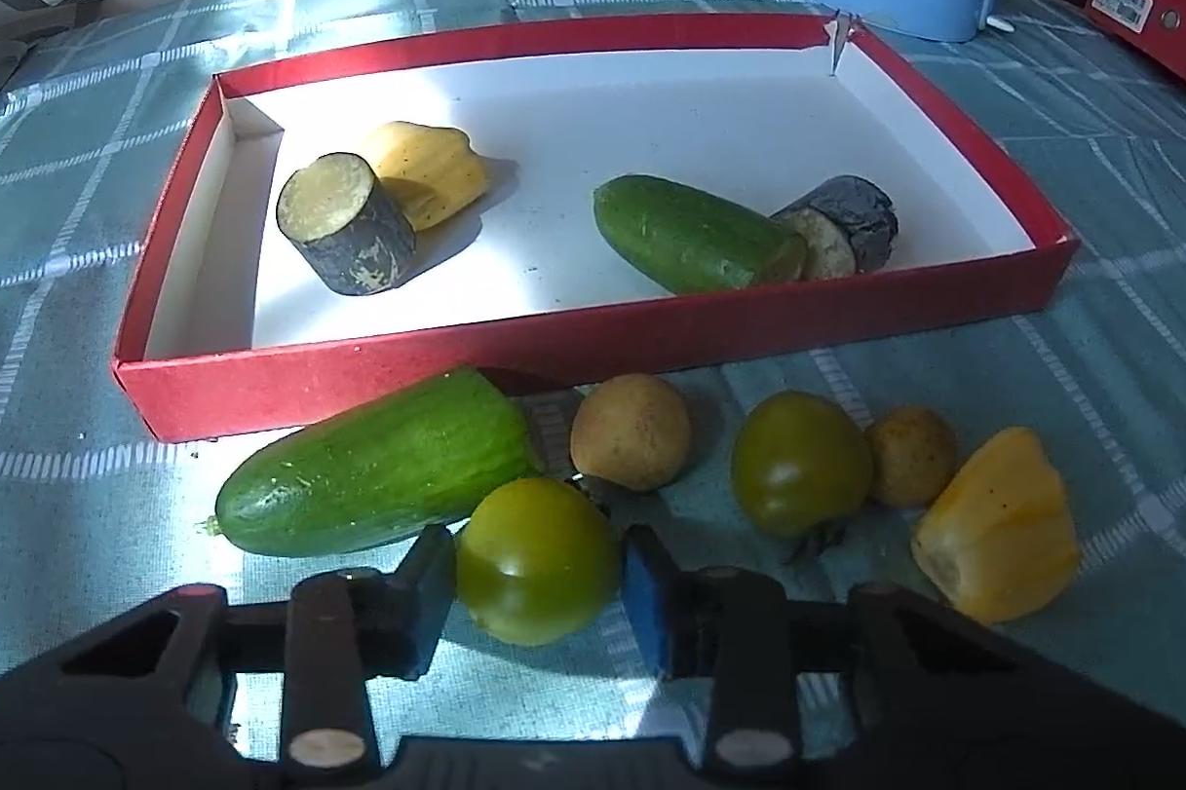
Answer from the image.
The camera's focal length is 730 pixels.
Query: Which way should the camera turn, left or right, for the cucumber to still be visible after whatever is at the centre of the current view has left the frame?
Result: left
Query: Suppose the photo fades out column by column, beginning on the left. Is the cucumber gone before the middle of the picture?
Result: yes
